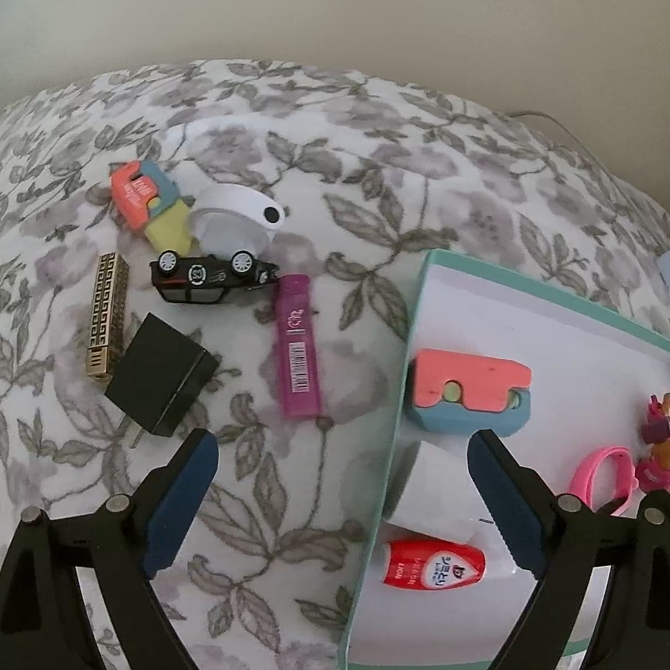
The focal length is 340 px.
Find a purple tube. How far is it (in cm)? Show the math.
Position in the image: (297, 356)
Endpoints: (277, 348), (314, 344)
Apparent size = sqrt((314 - 277)**2 + (348 - 344)**2) = 37 px
Real size ~ 2.0 cm
Distance from the camera = focal length * real size / apparent size = 340 * 2.0 / 37 = 18.4 cm
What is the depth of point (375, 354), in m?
0.188
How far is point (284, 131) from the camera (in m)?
0.246
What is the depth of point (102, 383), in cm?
16.7
